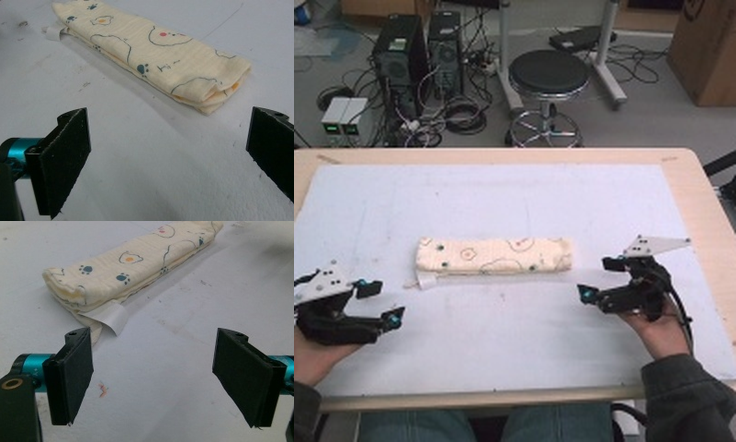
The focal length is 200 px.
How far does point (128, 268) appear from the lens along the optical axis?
22.0 cm

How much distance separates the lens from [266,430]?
0.496 feet

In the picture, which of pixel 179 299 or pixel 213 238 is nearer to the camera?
pixel 179 299

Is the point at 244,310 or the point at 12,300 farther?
the point at 244,310

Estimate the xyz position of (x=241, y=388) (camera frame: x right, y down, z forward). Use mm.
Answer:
(38, 23, 83)

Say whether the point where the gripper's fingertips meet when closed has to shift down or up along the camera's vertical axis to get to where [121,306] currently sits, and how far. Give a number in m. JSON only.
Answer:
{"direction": "up", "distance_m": 0.032}

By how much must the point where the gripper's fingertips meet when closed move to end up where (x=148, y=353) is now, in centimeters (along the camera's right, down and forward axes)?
(-0.2, 1.3, 6.7)

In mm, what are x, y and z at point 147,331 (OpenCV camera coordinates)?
(0, 0, 197)

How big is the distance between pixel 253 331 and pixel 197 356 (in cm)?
7.9

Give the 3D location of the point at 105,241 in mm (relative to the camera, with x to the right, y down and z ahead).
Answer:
(-65, -140, 305)

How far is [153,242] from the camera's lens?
275 mm

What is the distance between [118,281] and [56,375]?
0.148 meters

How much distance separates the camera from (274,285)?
0.951ft

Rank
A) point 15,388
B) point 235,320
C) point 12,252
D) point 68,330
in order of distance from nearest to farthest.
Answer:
point 15,388
point 68,330
point 235,320
point 12,252

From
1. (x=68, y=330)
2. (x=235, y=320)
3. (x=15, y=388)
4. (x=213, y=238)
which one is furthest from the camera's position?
(x=213, y=238)

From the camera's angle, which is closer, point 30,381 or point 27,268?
point 30,381

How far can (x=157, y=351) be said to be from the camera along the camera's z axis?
18.3cm

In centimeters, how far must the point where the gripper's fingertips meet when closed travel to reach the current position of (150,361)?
6.4

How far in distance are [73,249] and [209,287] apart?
7.65 inches

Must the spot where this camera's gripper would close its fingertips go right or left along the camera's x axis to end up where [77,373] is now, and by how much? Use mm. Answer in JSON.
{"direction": "left", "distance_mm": 31}

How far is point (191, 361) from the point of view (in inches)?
7.14

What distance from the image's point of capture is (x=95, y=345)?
0.577 ft

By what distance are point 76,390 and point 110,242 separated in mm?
280

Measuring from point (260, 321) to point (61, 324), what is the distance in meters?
0.216

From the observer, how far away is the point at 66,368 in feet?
0.226

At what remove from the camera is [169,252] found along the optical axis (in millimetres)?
255

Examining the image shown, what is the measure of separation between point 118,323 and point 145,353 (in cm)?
3.9
